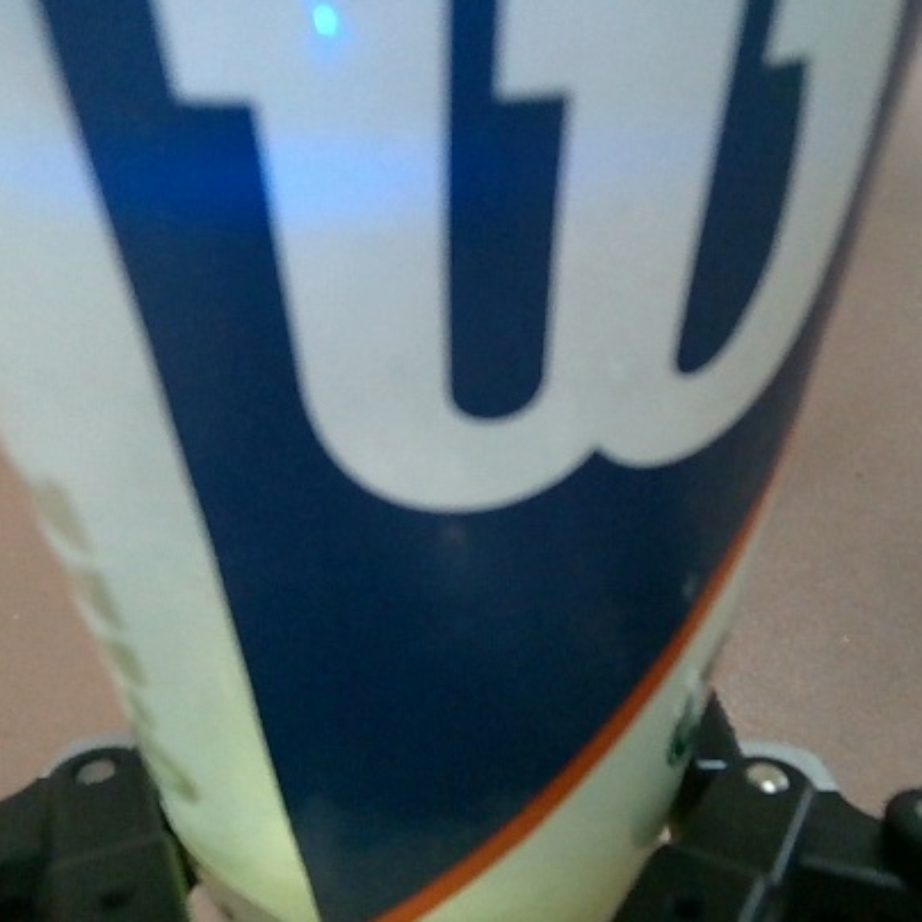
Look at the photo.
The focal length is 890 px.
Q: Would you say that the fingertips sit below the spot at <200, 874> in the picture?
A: no
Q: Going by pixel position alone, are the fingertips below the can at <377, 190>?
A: yes
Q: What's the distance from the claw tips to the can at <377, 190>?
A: 136mm
